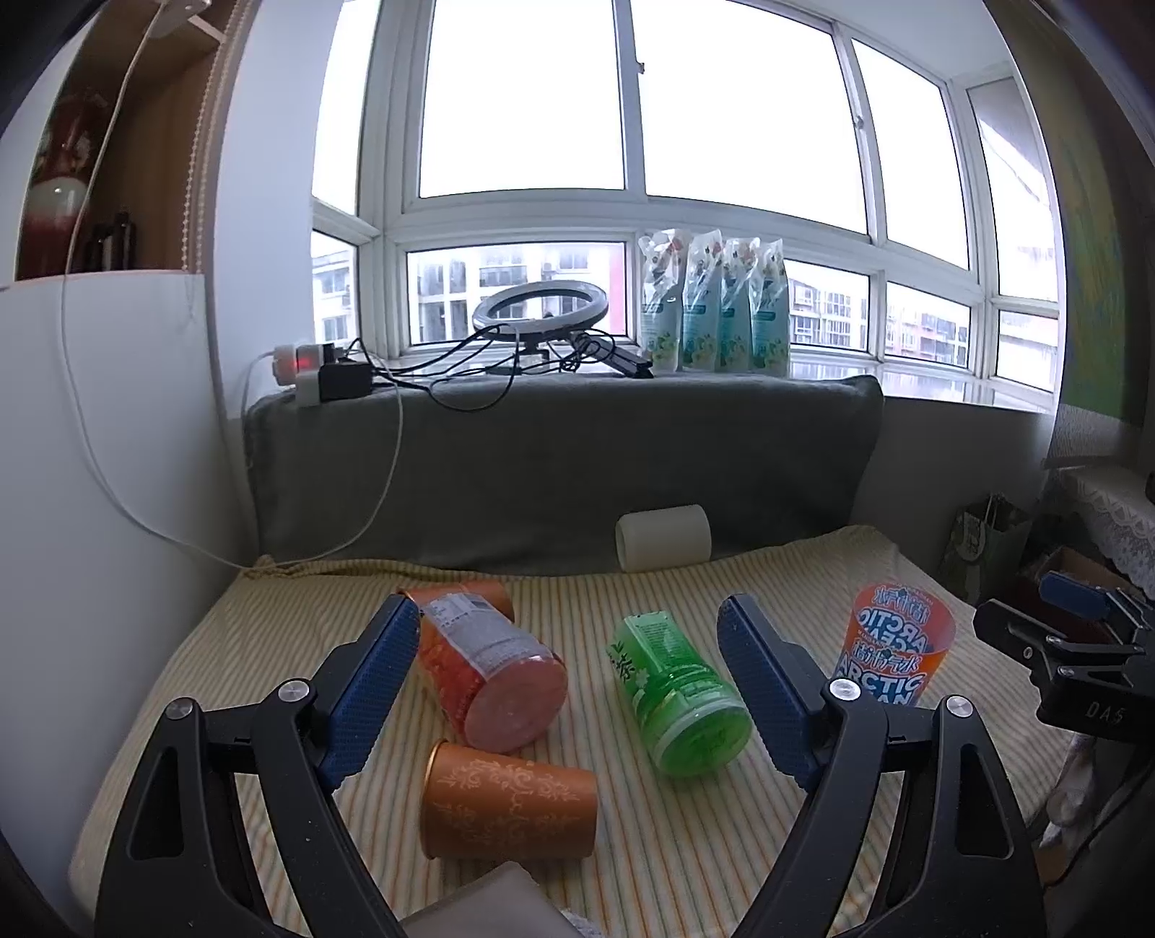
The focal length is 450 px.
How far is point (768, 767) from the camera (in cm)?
23.0
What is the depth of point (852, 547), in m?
0.471
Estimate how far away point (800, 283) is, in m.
1.206
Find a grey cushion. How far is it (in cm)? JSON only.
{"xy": [564, 462], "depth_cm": 49.5}
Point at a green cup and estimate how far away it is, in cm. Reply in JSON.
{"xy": [676, 700], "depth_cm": 23.4}
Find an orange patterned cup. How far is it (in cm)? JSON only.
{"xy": [506, 801], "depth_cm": 17.1}
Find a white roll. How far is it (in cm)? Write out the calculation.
Location: (665, 538)
Edges: (615, 545), (710, 533)
Span in the image = sqrt((710 - 615)**2 + (545 - 533)**2) = 96 px
Physical span ~ 10.8 cm
Distance from the camera = focal length * physical span / span in the image = 450 * 10.8 / 96 = 50.6 cm
